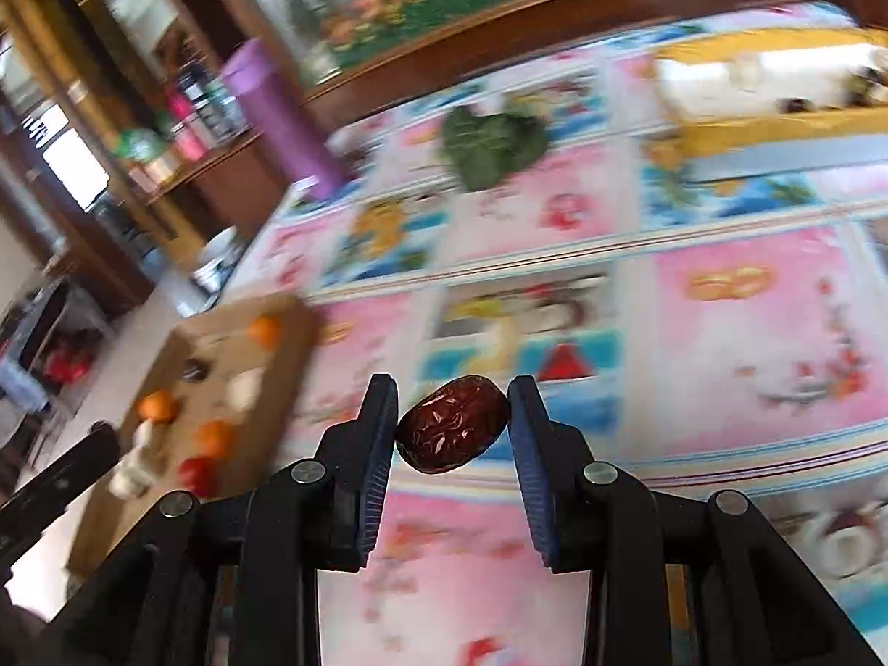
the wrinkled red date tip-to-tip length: 3.2 cm
